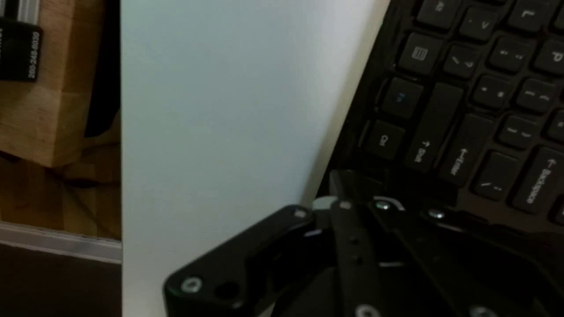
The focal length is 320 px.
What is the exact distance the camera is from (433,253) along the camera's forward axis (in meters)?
0.092

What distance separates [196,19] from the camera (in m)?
0.199

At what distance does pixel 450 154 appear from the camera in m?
0.170

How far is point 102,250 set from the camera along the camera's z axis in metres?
1.085

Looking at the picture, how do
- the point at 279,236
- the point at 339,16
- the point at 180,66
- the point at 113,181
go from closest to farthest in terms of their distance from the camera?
the point at 279,236, the point at 339,16, the point at 180,66, the point at 113,181

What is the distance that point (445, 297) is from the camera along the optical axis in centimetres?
7.4

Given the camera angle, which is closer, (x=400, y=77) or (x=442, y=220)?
(x=442, y=220)

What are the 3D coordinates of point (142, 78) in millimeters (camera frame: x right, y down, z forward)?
(-93, -53, 211)

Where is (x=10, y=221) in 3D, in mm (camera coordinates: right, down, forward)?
(-1004, 225, 1186)

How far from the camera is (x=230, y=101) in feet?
0.668

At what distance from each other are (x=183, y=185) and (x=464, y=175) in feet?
0.558

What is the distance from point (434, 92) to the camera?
6.59 inches

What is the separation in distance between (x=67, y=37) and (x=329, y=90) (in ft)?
0.588

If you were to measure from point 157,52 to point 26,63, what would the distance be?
9.0 centimetres

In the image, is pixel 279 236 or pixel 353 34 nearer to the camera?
pixel 279 236

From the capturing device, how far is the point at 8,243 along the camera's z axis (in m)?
1.127

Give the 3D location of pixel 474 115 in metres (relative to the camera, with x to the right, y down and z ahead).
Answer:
(0.097, -0.023, 0.165)

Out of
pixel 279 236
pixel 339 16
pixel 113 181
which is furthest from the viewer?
pixel 113 181

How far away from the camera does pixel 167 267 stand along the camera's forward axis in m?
0.232

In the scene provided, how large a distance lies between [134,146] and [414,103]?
0.179m

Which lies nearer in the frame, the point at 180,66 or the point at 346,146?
the point at 346,146

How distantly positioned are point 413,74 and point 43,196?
135.5 centimetres
